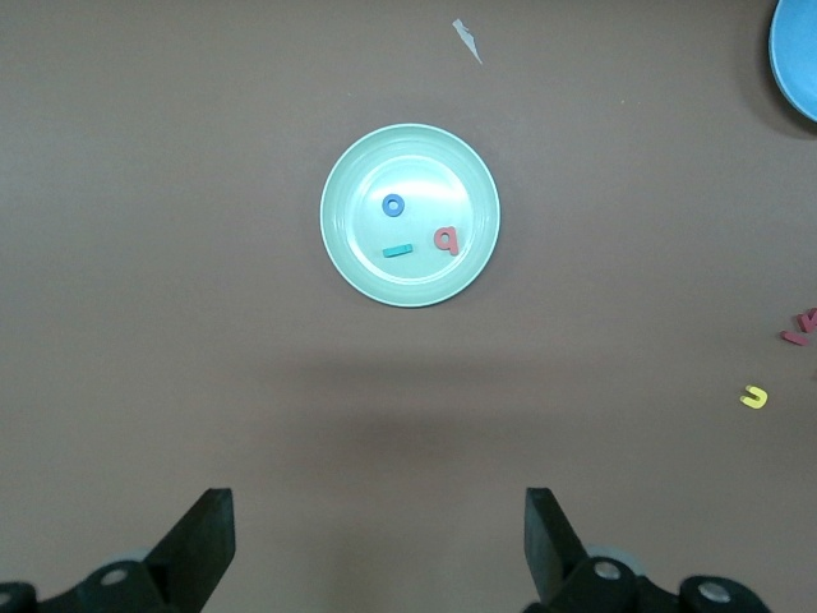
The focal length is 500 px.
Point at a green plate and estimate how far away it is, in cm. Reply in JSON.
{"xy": [410, 203], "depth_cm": 55.9}
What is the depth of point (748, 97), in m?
0.53
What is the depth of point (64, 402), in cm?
61.4
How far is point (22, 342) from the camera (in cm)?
60.5
